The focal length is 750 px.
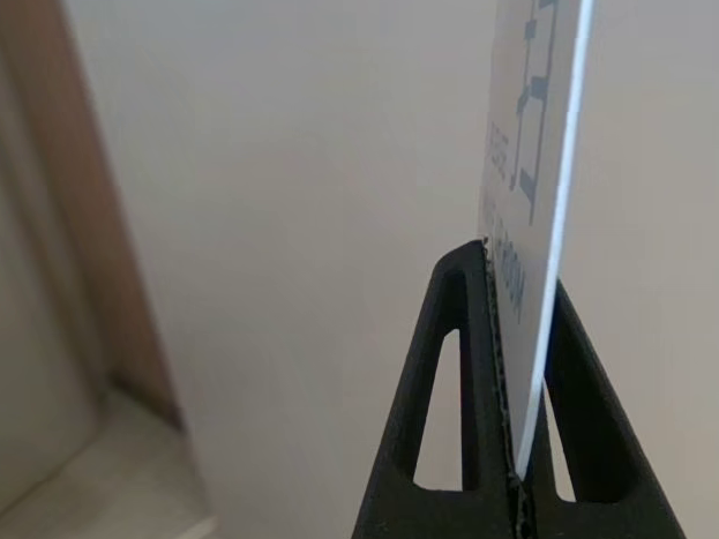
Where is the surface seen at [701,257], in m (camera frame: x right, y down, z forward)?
(0.183, -0.006, 0.387)

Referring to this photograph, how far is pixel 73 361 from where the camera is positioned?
1.07m

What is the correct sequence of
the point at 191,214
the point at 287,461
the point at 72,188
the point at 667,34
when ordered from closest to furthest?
the point at 667,34, the point at 191,214, the point at 287,461, the point at 72,188

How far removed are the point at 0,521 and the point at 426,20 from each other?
0.95 meters

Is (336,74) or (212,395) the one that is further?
(212,395)

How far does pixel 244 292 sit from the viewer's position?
640 mm

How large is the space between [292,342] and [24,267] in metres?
0.49

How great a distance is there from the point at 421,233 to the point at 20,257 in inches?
25.95

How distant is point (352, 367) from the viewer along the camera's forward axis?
62.3 cm

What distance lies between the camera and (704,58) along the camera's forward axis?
32.7cm

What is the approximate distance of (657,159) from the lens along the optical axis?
36.8 centimetres

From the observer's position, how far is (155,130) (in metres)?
0.57

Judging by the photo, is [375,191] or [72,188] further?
[72,188]

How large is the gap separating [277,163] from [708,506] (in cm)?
38.5

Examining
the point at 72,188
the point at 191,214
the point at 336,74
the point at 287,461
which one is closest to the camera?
the point at 336,74

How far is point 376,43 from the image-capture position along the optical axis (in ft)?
1.38

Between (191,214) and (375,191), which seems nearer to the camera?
(375,191)

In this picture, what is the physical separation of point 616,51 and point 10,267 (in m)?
0.82

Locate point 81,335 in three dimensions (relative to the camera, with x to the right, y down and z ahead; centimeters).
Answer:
(-39.1, 9.5, 107.5)

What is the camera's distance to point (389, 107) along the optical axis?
44.1cm

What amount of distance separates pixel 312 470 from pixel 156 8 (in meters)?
0.47

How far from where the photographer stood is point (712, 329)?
1.343 feet

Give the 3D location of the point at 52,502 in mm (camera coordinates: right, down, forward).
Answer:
(-425, 324, 1045)
